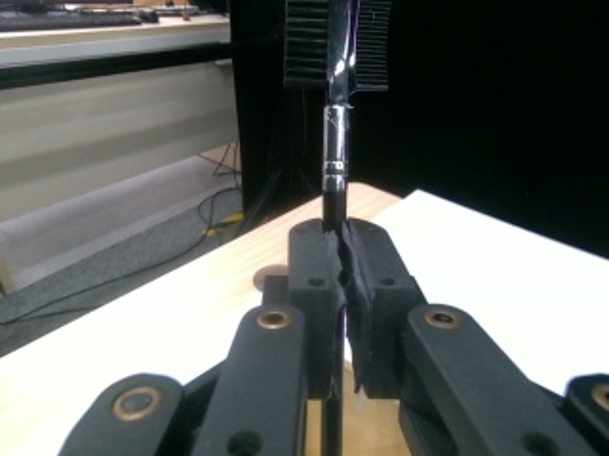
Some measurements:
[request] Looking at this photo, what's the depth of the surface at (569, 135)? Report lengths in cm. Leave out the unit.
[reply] 73.3
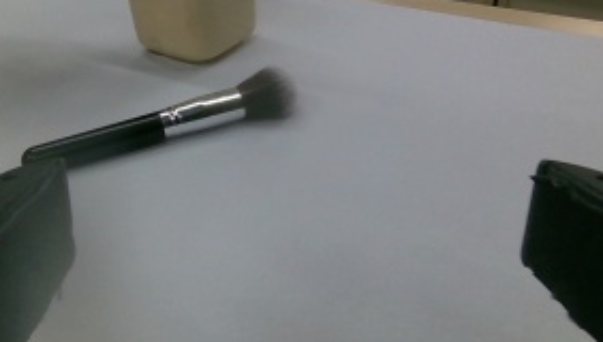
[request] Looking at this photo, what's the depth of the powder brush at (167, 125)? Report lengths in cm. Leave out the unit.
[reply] 26.6
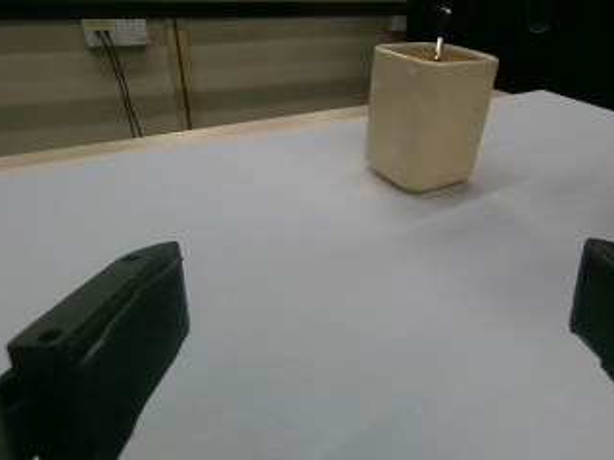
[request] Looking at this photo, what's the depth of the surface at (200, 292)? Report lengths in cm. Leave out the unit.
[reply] 25.0
